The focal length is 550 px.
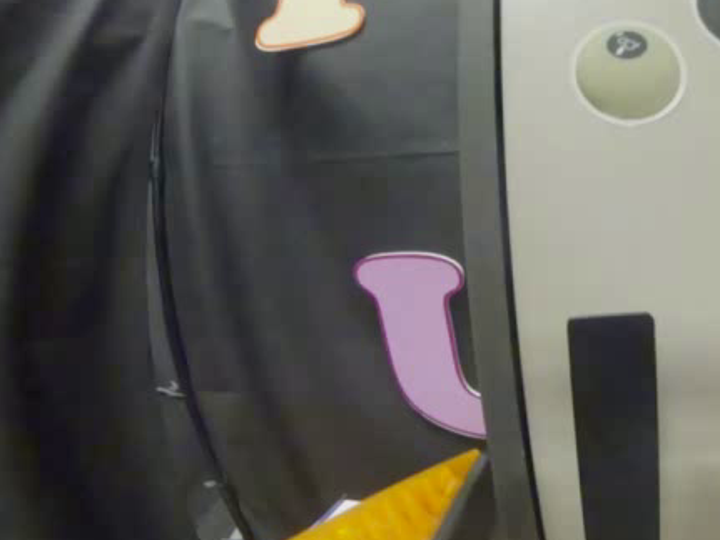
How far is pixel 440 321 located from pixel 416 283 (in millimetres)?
59

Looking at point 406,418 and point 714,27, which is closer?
point 714,27

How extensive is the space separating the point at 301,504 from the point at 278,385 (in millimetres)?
216

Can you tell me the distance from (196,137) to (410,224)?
1.177 feet

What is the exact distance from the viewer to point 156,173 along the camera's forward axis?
2.526 ft

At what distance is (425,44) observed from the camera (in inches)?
25.04

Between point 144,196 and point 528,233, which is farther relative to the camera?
point 144,196

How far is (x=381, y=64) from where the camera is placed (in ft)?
2.169

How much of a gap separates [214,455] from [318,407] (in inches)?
9.00

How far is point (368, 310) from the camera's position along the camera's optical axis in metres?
0.689

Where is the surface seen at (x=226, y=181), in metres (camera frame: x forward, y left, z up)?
(0.751, 0.195, 0.132)

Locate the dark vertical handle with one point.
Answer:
(615, 448)

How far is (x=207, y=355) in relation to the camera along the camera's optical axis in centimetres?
78.2

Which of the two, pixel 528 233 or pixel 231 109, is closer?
pixel 528 233

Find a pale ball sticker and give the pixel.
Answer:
[628,71]

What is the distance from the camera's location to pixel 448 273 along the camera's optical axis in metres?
0.638

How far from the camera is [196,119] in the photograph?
29.99 inches

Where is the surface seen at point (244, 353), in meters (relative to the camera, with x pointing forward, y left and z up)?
(0.762, 0.170, -0.130)

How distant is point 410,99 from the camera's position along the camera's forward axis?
2.124 ft
